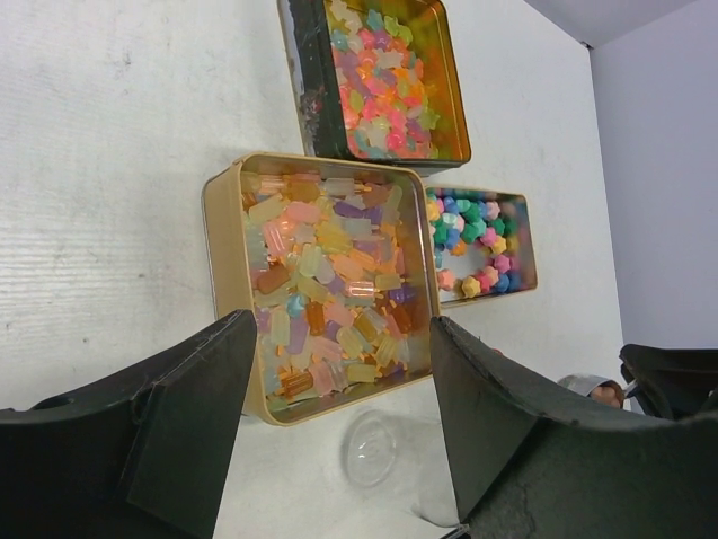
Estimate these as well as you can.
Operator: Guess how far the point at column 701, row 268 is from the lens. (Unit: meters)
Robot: About 0.755 m from the camera.
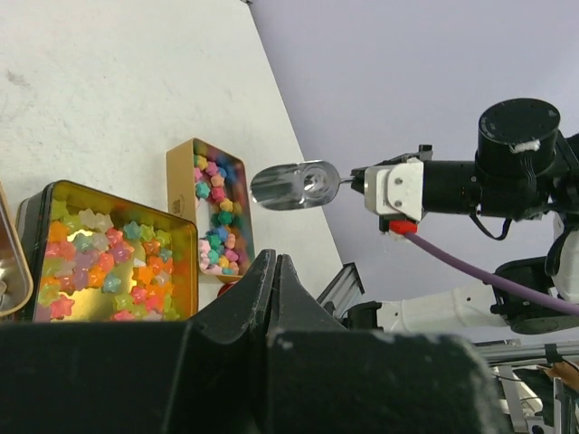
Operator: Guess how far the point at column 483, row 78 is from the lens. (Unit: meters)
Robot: About 0.739 m from the camera.
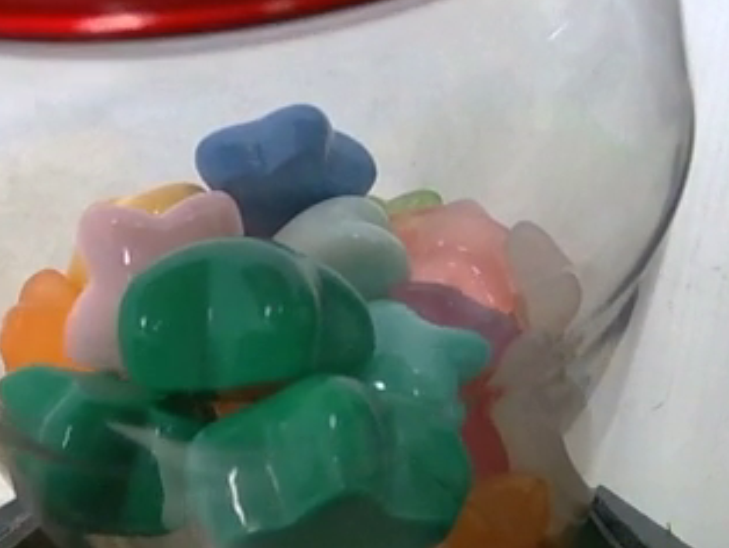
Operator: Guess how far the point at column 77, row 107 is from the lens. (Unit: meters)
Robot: About 0.226 m from the camera.
